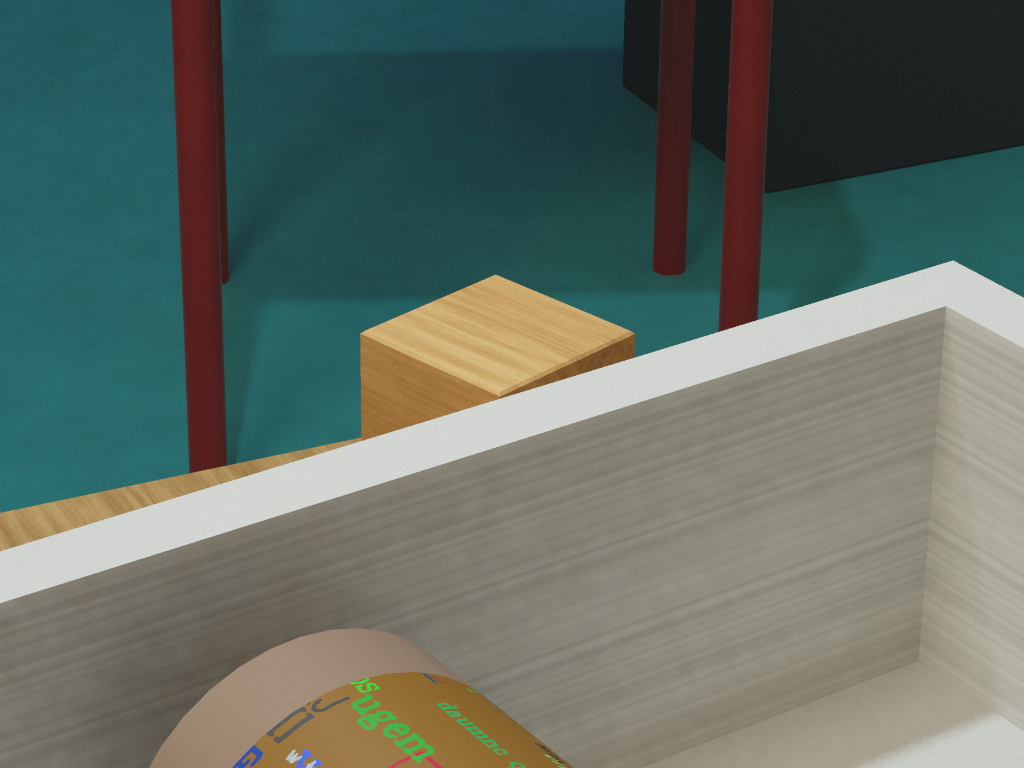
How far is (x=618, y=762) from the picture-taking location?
1.846 feet

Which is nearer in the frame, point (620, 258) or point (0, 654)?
point (0, 654)

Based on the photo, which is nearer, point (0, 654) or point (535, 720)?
point (0, 654)

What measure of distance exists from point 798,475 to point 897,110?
2364mm

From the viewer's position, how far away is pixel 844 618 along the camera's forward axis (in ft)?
1.910

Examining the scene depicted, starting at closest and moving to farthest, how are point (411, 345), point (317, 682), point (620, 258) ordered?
1. point (317, 682)
2. point (411, 345)
3. point (620, 258)

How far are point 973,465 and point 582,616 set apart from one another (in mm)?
78

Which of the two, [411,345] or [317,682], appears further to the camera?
[411,345]

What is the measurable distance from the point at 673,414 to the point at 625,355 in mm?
103

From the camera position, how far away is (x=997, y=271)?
2.734 metres

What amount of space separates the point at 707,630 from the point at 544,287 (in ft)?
7.013

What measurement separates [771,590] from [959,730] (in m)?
0.043

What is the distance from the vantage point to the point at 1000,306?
56.6 cm

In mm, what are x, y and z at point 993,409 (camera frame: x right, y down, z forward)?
(83, 4, 562)

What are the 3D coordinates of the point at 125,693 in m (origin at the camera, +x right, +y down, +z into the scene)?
(-0.058, 0.047, 0.494)

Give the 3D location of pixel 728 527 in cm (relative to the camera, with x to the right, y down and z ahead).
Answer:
(3.7, 2.4, 55.6)

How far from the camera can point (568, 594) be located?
1.772ft

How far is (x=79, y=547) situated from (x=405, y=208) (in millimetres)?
2355

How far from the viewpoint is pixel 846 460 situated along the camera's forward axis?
56.7cm

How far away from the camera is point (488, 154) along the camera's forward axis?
2.946 meters

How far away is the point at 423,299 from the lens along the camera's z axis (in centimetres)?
267.4

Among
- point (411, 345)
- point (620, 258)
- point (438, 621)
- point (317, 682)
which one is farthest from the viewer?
point (620, 258)

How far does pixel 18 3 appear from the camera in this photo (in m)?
3.279
